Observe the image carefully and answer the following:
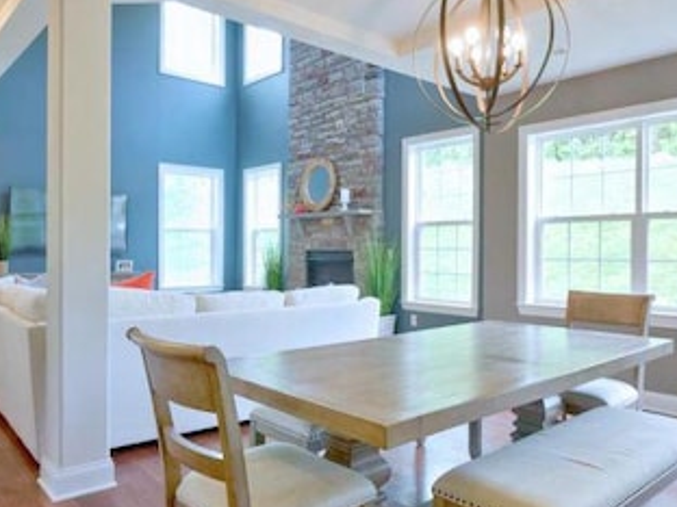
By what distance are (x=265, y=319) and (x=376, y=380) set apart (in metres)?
1.95

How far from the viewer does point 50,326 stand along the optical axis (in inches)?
108

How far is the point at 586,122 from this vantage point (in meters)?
4.40

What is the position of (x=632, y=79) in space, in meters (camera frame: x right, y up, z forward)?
(2.07, 1.23, 4.17)

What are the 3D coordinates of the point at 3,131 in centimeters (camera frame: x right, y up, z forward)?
(-376, 138, 701)

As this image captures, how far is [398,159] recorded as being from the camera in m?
5.78

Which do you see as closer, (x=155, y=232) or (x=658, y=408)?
(x=658, y=408)

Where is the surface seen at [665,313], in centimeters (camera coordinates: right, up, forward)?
(219, -40, 396)

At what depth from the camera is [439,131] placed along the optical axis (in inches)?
212

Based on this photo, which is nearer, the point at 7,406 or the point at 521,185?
the point at 7,406

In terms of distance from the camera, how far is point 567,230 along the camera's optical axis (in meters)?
4.58

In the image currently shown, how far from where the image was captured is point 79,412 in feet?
8.86

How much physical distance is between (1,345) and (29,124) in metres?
4.33

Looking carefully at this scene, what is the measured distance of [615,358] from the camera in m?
2.13

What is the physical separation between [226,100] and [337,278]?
3.40 m

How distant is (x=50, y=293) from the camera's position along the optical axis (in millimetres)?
2748

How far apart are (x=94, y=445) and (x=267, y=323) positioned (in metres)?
1.21

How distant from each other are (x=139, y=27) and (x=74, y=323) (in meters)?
6.15

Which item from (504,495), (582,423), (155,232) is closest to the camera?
(504,495)

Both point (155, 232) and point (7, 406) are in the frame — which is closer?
point (7, 406)

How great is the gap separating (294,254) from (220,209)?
1876mm

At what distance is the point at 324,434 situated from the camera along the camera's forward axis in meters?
2.33

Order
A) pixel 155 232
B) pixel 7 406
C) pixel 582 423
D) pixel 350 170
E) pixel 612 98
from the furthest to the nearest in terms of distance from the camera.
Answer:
pixel 155 232 → pixel 350 170 → pixel 612 98 → pixel 7 406 → pixel 582 423
